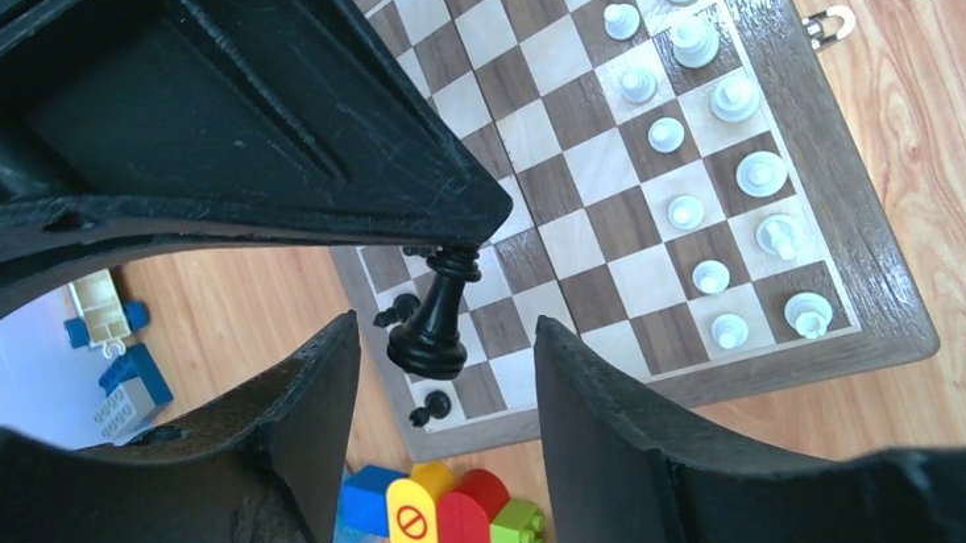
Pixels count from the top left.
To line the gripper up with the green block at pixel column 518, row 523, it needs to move 1.6in right.
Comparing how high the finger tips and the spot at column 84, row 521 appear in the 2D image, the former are higher.
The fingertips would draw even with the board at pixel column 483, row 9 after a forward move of 8.4in.
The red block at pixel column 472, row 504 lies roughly 9.4in from the fingertips.
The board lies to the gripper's right.
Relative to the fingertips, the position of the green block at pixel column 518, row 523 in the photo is lower.
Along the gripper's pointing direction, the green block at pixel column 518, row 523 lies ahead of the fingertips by 0.5in.
